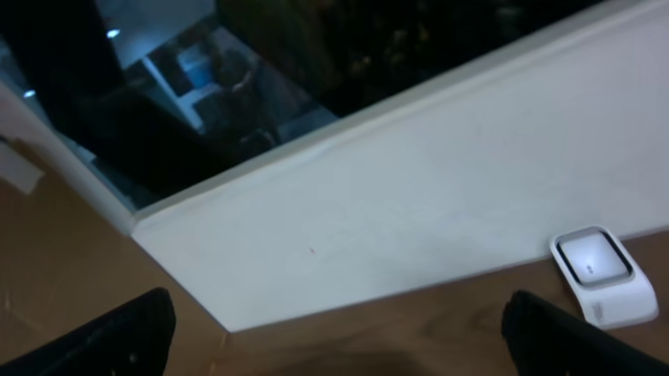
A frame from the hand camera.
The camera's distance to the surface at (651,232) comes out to 54.2 centimetres.
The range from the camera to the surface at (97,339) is 6.6 centimetres.
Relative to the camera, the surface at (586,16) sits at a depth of 41.3 centimetres.
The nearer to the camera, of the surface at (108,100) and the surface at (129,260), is the surface at (108,100).
